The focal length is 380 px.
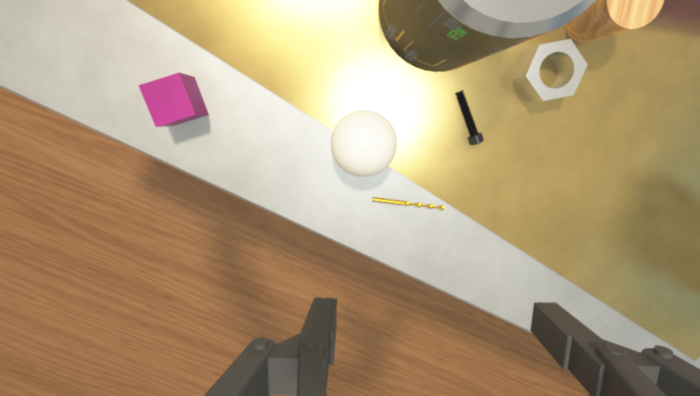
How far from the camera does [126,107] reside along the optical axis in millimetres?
234

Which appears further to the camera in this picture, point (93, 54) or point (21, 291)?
point (21, 291)

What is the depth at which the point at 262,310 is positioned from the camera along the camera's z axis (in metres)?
1.127

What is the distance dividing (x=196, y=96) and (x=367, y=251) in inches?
5.79

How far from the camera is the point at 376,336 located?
45.66 inches

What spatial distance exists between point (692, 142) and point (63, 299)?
140.2 cm

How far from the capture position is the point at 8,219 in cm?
104.2

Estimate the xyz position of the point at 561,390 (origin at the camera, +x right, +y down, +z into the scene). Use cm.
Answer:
(69.1, 62.9, 122.7)

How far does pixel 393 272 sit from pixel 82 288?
906mm

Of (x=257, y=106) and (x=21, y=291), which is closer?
(x=257, y=106)

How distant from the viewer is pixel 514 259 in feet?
0.870

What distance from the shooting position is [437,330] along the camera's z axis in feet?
3.817

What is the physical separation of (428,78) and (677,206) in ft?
0.645

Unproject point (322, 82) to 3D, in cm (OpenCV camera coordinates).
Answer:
(-1.7, -7.2, 23.4)

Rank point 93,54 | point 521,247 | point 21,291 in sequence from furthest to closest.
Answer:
point 21,291 > point 521,247 > point 93,54

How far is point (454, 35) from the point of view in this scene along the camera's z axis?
146mm

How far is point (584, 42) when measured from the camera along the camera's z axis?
9.22 inches
